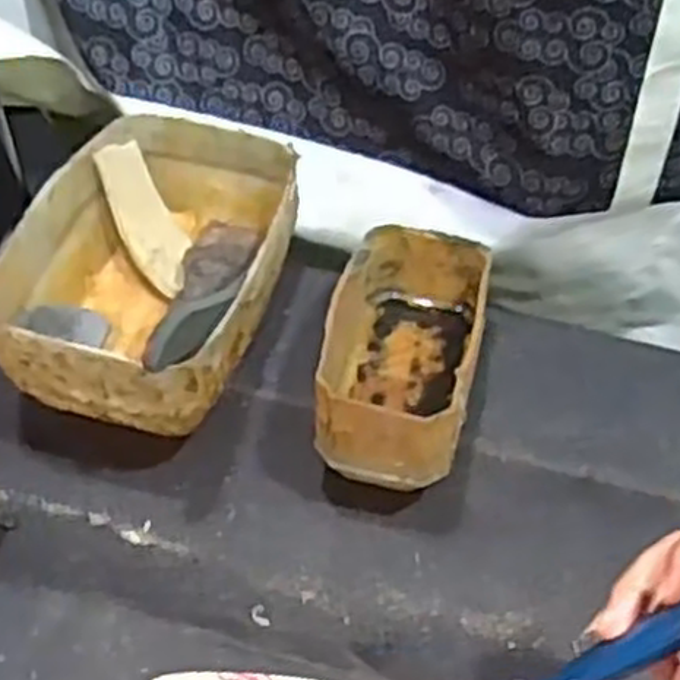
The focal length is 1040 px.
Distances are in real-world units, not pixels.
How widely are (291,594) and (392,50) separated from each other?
1.203 feet

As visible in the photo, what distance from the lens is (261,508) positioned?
1.824 ft

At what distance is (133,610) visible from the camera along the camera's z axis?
49.1cm

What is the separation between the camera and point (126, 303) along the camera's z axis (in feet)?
1.97

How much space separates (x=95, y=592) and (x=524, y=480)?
0.22 meters

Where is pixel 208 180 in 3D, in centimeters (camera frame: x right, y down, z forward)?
(-7.7, -9.2, 62.7)

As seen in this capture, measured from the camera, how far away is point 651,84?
2.134ft

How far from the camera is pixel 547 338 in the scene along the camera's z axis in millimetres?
589

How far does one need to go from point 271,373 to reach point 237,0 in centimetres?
30.6

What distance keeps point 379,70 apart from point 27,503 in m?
0.36

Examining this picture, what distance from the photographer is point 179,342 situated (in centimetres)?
47.5

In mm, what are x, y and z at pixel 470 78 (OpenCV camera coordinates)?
(84, -166, 682)

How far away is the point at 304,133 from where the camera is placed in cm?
77.1

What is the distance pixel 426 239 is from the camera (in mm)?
557

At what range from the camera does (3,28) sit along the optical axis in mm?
721

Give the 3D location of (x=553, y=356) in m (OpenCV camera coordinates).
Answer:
(0.120, 0.010, 0.581)
